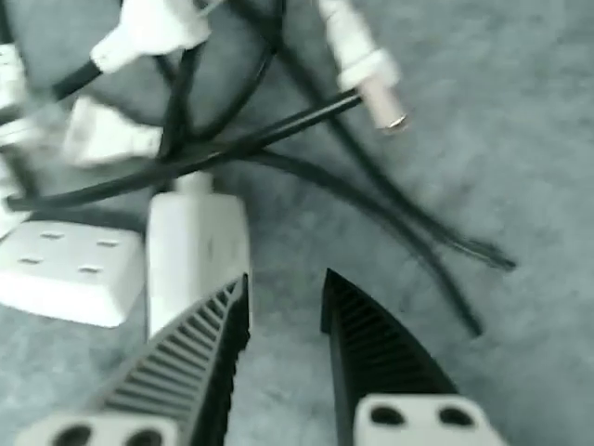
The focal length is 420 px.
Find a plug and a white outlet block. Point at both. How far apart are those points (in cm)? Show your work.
Plug: pixel (102, 137), depth: about 14.6 cm
White outlet block: pixel (71, 271), depth: about 13.9 cm
Offset across the image: about 4.6 cm
Depth offset = 14.6 - 13.9 = 0.7 cm
Distance = sqrt(offset across the image^2 + depth offset^2) = sqrt(4.6^2 + 0.7^2) = 4.7 cm
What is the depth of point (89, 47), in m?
0.151
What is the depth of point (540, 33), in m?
0.122
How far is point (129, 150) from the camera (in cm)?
14.5
